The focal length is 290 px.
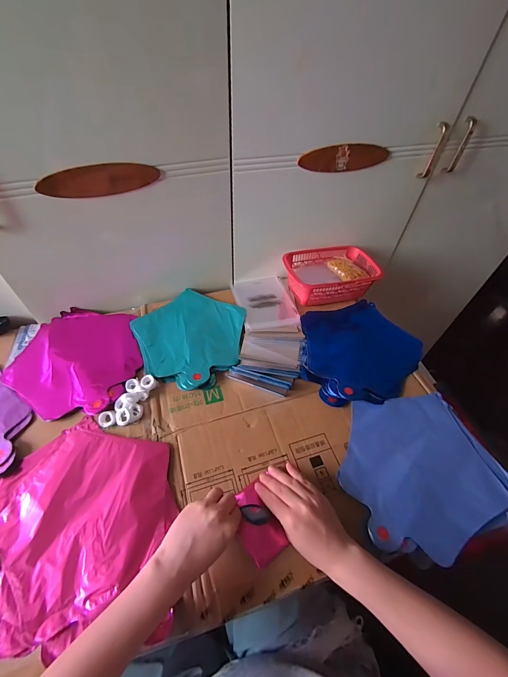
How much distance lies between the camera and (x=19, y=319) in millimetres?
641

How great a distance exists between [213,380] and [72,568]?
1.068ft

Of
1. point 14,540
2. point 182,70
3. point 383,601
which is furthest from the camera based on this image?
point 182,70

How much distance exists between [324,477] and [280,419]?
0.113 m

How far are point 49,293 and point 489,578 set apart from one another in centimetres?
269.3

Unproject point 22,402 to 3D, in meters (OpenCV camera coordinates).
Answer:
(-0.415, 0.115, 0.511)

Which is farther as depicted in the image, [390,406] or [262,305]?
[262,305]

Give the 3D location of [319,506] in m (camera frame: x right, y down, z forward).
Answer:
(0.085, 0.221, 0.390)

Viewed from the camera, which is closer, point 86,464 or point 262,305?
point 86,464

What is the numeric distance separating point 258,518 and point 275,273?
0.570 metres

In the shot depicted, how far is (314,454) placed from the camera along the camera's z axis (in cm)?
48.6

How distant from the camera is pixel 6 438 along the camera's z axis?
465 mm

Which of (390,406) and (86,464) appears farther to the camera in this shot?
(390,406)

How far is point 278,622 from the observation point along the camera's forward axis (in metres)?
0.453

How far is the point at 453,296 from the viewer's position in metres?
1.233

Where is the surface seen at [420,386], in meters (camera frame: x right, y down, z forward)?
(0.323, 0.095, 0.584)

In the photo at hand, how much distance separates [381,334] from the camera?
648mm

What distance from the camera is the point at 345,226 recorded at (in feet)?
2.527

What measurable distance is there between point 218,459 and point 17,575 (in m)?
0.284

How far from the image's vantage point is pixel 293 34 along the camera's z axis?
20.68 inches

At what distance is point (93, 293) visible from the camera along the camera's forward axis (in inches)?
25.21

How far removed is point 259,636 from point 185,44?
42.38 inches

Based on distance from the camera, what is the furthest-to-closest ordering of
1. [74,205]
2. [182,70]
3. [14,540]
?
1. [182,70]
2. [74,205]
3. [14,540]
